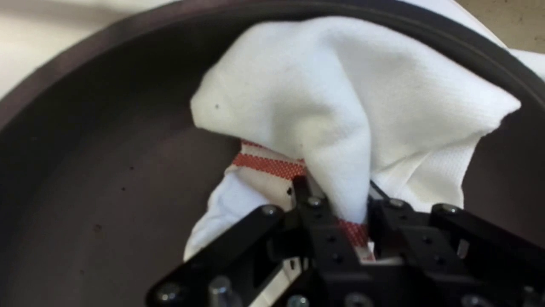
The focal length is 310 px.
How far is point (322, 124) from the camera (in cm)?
13.3
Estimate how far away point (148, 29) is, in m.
0.115
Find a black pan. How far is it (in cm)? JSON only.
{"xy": [127, 234], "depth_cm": 17.4}
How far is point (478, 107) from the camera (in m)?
0.126
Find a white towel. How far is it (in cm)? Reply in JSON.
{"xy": [315, 85], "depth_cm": 12.8}
